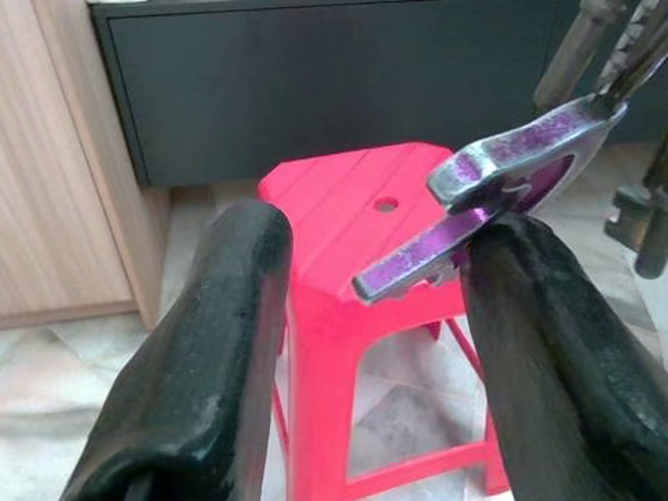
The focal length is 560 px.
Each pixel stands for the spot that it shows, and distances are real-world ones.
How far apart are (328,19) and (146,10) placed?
0.292 meters

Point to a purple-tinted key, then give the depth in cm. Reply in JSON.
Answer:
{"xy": [497, 174], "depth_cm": 8.8}

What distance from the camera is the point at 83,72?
0.810 metres

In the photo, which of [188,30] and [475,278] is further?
[188,30]

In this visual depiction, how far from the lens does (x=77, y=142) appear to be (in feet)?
2.665

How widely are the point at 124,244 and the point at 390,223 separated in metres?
0.525

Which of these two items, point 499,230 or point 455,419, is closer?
point 499,230

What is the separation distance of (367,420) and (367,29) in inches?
25.95

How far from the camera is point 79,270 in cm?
96.3

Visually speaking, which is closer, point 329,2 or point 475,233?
point 475,233

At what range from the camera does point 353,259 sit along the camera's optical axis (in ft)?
1.884

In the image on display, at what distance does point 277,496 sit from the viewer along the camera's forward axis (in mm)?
843

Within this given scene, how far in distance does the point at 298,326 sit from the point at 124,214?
520mm

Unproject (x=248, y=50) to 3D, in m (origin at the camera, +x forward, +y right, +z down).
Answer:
(0.926, -0.144, -0.340)

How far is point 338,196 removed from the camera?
2.173 ft

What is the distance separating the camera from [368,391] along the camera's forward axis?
98.0cm

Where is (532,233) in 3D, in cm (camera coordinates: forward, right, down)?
(8.3, 3.0, -0.3)

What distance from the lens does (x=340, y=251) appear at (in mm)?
586
